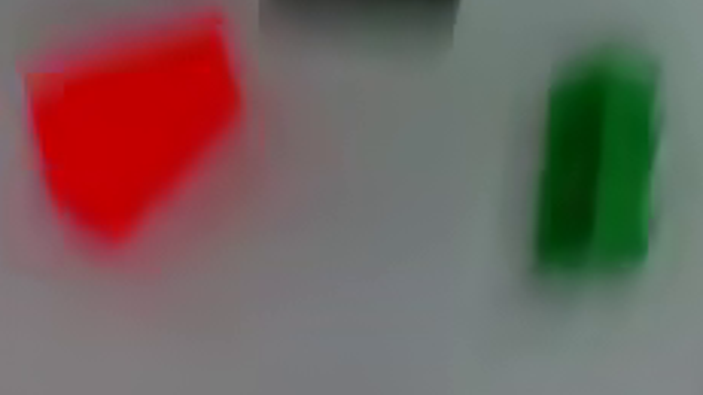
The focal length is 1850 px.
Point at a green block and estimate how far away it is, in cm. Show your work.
Location: (598, 168)
Opposite edges: (590, 272), (606, 51)
Span in the image = sqrt((606 - 590)^2 + (272 - 51)^2) = 222 px
Physical span ≈ 3.2 cm
Distance = focal length * physical span / span in the image = 1850 * 3.2 / 222 = 26.7 cm
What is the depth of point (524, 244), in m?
0.275
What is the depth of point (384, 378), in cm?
26.8
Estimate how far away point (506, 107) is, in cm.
28.3
